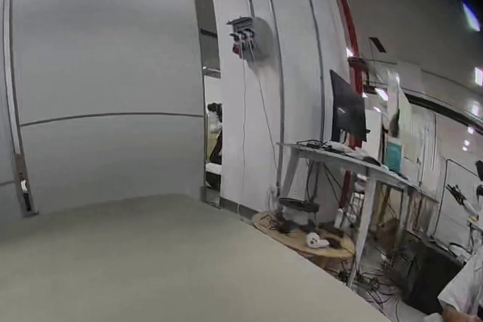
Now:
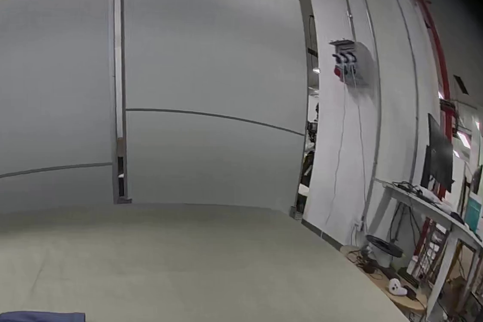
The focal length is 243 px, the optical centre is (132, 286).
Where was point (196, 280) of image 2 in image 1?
[73, 278]
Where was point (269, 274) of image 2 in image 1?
[151, 257]
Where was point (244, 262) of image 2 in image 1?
[126, 251]
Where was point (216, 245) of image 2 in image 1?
[101, 240]
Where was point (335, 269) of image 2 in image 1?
[231, 237]
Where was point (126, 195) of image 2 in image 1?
[33, 209]
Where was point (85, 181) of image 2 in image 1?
out of view
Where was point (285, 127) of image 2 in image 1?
[182, 113]
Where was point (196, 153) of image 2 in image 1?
[94, 154]
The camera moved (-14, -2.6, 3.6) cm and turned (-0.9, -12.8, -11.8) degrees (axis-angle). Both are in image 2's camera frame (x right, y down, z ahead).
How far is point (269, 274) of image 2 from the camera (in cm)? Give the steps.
In image 1: (151, 257)
Lens distortion: too large to triangulate
Depth ≈ 52.3 cm
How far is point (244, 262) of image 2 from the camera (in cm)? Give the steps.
In image 1: (126, 251)
Lens distortion: too large to triangulate
Depth ≈ 56.8 cm
